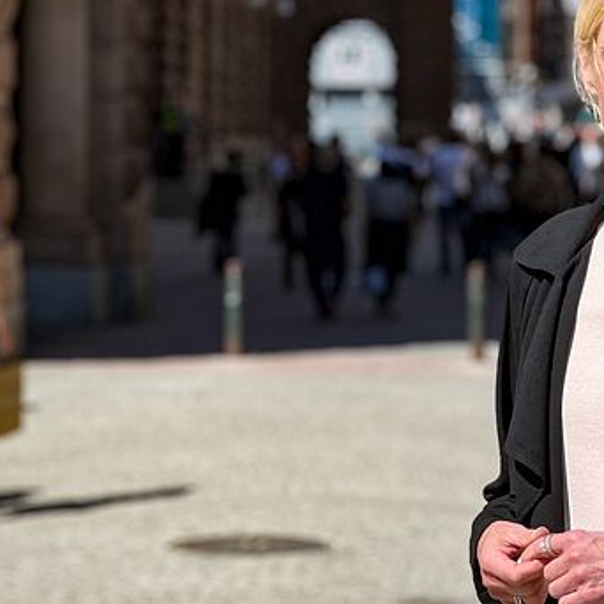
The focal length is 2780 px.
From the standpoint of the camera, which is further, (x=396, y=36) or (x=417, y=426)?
(x=396, y=36)

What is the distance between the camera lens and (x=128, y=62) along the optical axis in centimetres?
2323

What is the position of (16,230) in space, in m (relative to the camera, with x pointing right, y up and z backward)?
(-2.32, 0.58, -22.65)

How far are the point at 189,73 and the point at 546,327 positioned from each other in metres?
45.4

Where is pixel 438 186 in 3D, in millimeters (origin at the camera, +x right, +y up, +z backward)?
(1687, 1426, -34265)

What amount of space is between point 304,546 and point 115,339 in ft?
34.8

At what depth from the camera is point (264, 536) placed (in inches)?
443

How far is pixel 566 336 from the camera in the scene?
365cm

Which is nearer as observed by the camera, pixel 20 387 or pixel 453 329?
pixel 20 387

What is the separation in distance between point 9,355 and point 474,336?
8013 mm

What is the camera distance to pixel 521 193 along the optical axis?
2668cm

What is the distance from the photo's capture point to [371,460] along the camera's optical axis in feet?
45.8

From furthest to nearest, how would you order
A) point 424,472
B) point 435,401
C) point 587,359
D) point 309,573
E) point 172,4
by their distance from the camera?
point 172,4 → point 435,401 → point 424,472 → point 309,573 → point 587,359

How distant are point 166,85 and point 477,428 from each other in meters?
31.4

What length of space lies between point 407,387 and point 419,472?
447 centimetres

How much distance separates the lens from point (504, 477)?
148 inches

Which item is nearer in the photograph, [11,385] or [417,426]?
[11,385]

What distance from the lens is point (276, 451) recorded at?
14.3 metres

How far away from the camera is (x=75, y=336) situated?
21.7 meters

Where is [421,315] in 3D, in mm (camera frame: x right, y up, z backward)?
(1101, -122, -25695)

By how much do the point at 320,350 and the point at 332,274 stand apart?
3.97m

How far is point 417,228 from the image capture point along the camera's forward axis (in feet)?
137

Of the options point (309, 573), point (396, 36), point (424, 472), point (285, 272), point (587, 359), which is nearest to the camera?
point (587, 359)
